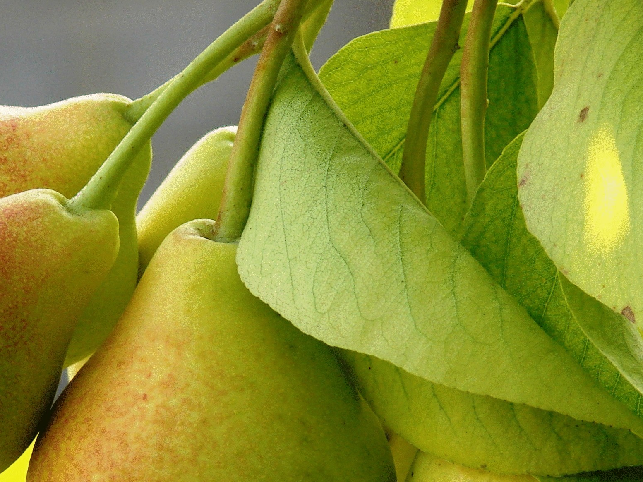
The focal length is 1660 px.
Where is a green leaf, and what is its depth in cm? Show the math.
Pixel: (389, 268)
Endpoints: (259, 156), (640, 425)
Size in the image = √((640 - 259)² + (425 - 156)²) = 466 px
True size ≈ 7.4 cm
Distance from the camera = focal length × true size / size in the image = 1660 × 7.4 / 466 = 26.4 cm
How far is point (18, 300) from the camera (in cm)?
28.2
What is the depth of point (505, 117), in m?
0.347
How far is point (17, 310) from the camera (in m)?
0.282
